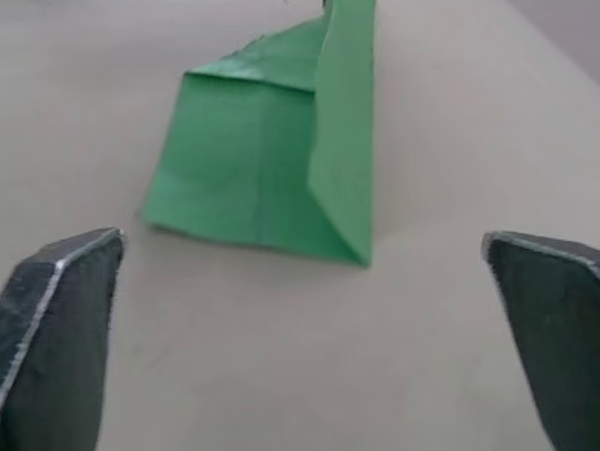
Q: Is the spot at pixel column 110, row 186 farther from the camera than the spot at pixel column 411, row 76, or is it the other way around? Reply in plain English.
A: That's the spot at pixel column 411, row 76.
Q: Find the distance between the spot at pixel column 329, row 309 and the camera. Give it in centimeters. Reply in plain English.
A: The spot at pixel column 329, row 309 sits about 17.7 cm away.
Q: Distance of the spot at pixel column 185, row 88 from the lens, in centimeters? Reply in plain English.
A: It's 21.6 cm away.
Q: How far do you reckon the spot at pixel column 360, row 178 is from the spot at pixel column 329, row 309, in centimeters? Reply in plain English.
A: About 4.6 cm, straight-line.
